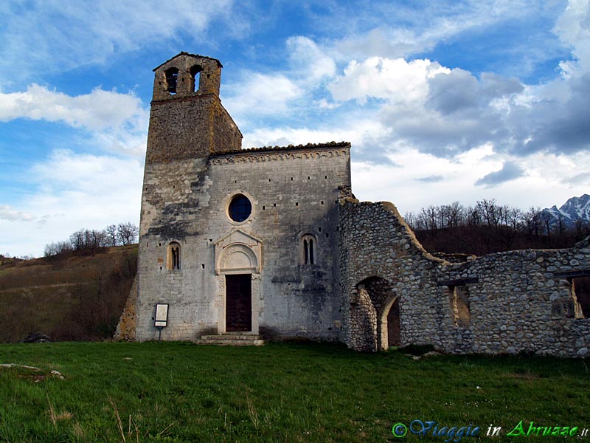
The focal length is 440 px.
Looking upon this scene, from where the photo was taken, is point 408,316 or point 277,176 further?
point 277,176

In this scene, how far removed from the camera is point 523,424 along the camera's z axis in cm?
634

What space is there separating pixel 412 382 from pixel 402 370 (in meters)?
1.42

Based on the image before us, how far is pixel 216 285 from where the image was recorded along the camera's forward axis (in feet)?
60.4

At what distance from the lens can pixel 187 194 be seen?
19594mm

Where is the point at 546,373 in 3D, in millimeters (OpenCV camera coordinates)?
(5174, 3138, 9141)

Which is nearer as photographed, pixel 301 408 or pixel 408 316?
pixel 301 408

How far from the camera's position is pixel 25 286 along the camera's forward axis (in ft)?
159

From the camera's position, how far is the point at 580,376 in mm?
8797

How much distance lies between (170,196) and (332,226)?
24.2ft

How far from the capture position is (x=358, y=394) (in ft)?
27.8

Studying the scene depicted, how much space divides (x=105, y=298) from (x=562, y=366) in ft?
132

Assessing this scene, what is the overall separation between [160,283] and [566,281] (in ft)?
48.9

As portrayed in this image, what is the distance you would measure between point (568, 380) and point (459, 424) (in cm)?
347

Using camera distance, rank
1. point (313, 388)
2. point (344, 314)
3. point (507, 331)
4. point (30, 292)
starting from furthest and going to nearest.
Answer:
point (30, 292) → point (344, 314) → point (507, 331) → point (313, 388)

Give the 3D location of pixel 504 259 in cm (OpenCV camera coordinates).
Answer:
(557, 101, 1181)

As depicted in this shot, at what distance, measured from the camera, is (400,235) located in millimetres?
14406

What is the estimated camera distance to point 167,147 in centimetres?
2031

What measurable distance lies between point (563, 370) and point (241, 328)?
38.5 ft

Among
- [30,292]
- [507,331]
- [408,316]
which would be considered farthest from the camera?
[30,292]

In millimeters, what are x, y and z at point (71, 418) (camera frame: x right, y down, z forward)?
(-3116, 2745, 6195)

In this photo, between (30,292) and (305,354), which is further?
(30,292)

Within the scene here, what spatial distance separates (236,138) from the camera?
2339 centimetres
